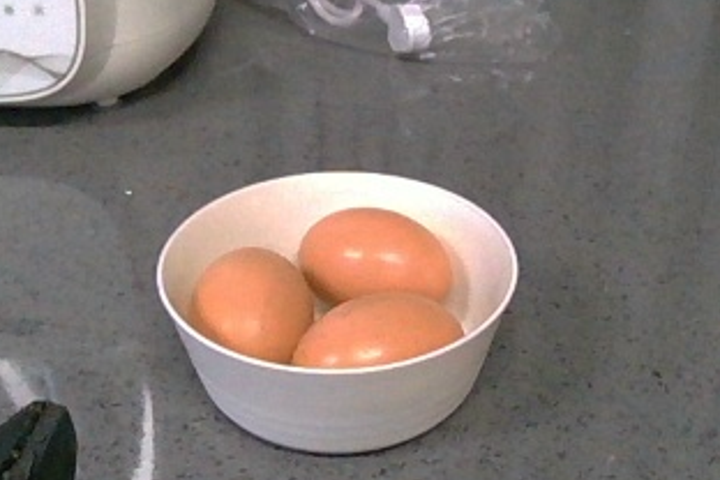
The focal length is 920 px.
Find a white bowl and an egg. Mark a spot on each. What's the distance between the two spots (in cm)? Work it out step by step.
White bowl: pixel (298, 407), depth ~ 27.0 cm
Egg: pixel (386, 326), depth ~ 27.9 cm
Gap in the image plane ~ 3.5 cm
Depth gap = 27.9 - 27.0 = 0.9 cm
Distance = sqrt(gap in the image plane**2 + depth gap**2) = sqrt(3.5**2 + 0.9**2) = 3.6 cm
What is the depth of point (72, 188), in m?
0.451
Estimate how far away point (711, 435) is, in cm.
29.8
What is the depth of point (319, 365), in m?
0.273
